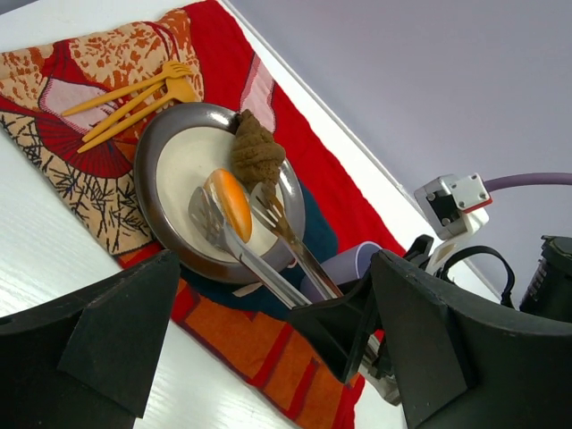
[request] Which has the larger distance to the camera, the red cloth seen at column 313, row 179 or the bread seen at column 230, row 204?
[reply] Probably the red cloth.
[request] Distance, the plate seen at column 147, row 152 to the red cloth seen at column 313, row 179?
[reply] Just about 25.8 cm.
[request] how far apart point column 44, row 178 and the bread seen at column 230, row 204
[reply] The distance is about 16.6 cm.
[request] If I'm looking through this camera, how far away is point column 353, row 73?
[reply] The depth is 62.1 cm.
